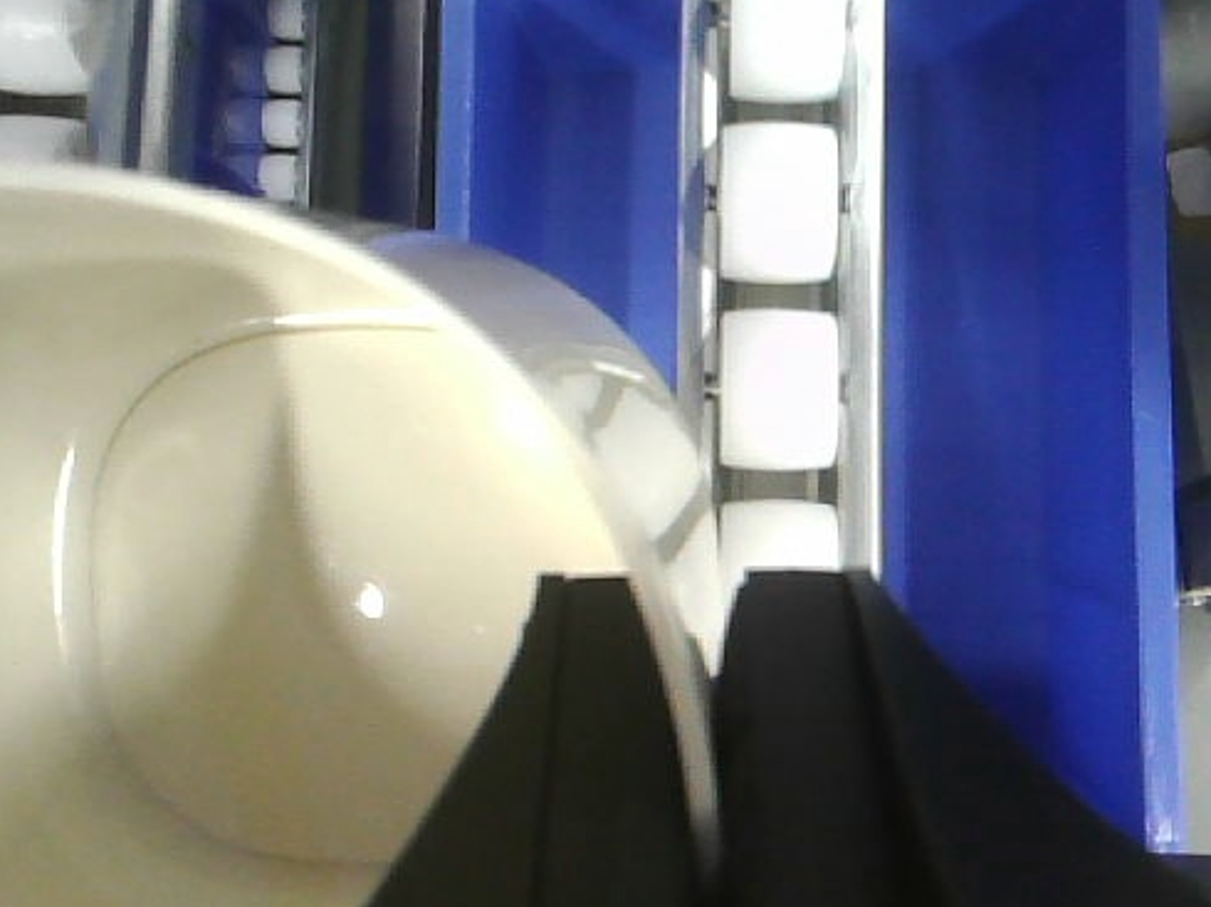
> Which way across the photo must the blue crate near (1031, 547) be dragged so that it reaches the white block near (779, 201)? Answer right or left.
left
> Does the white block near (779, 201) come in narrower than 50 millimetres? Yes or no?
yes
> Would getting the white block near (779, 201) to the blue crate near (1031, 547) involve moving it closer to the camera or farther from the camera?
farther
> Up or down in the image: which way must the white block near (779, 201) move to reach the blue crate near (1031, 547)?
down
